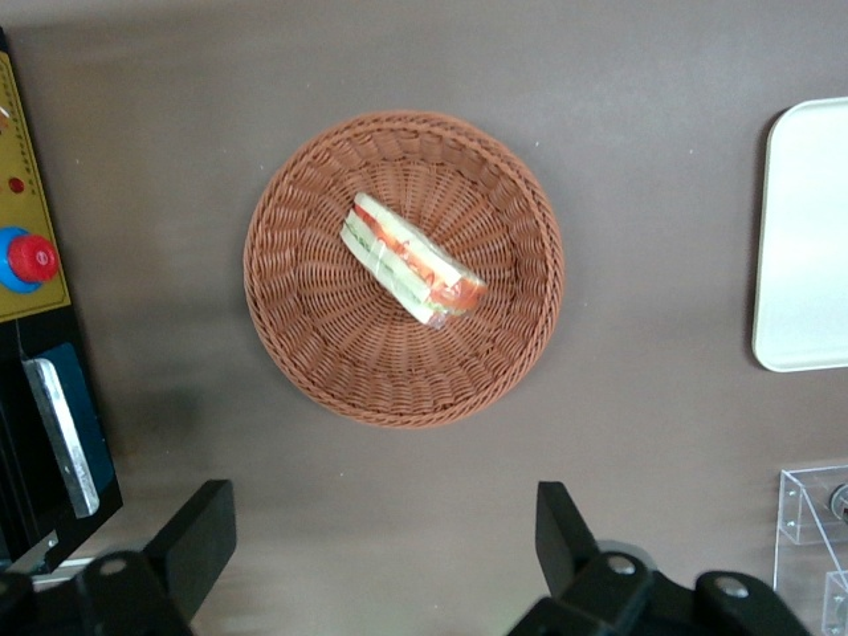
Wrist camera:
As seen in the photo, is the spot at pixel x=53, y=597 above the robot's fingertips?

No.

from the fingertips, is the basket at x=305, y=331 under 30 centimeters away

No.

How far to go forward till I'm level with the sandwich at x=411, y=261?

The approach depth from the fingertips to the sandwich at x=411, y=261 is about 10.7 inches.

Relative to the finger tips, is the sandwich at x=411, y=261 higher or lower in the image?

The sandwich at x=411, y=261 is higher in the image.

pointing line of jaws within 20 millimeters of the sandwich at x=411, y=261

No.

